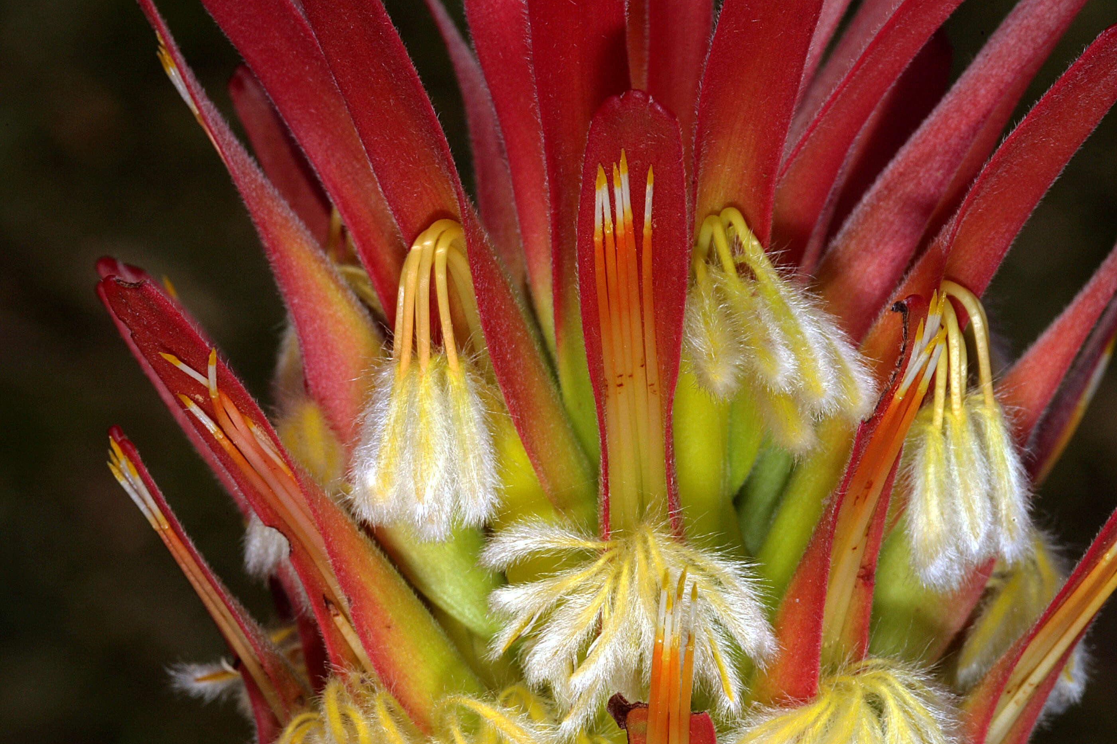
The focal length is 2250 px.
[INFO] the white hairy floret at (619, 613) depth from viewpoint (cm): 15.5
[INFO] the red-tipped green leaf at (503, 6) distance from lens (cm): 16.6
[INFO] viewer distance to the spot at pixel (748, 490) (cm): 17.5
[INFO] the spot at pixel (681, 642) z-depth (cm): 15.4
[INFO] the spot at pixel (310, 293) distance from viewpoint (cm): 16.6
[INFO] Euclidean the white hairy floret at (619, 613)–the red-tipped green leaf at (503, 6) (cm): 4.7
